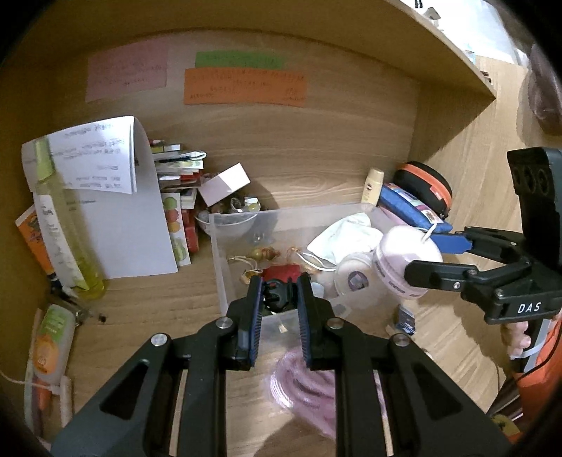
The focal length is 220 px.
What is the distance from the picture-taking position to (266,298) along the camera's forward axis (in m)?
0.12

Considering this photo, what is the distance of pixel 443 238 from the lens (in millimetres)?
157

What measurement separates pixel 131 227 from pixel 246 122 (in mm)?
240

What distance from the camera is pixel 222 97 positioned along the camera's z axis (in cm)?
28.9

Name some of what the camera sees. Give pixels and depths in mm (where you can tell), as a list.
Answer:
- clear plastic box [220,260]
- small black hair clip [277,297]: 119 mm
- pink jar [403,253]: 137 mm
- white round tin [353,277]: 236 mm

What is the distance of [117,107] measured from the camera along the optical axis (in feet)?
0.74

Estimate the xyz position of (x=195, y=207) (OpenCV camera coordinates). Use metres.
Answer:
(-0.124, -0.029, 0.298)

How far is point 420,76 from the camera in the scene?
0.33 m

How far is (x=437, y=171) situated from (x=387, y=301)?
0.37 m

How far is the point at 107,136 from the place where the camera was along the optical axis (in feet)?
0.42

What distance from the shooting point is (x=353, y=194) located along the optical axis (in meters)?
0.49

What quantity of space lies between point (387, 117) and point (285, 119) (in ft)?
0.82

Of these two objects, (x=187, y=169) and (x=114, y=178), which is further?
(x=187, y=169)

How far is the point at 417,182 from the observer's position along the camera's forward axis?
1.302 ft

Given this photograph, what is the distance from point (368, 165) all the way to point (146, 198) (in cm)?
44.6

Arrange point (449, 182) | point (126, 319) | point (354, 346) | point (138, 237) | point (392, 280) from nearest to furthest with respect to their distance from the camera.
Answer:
point (354, 346), point (392, 280), point (126, 319), point (138, 237), point (449, 182)

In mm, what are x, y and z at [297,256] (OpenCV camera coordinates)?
(25, 43, 313)

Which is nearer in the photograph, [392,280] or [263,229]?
[392,280]
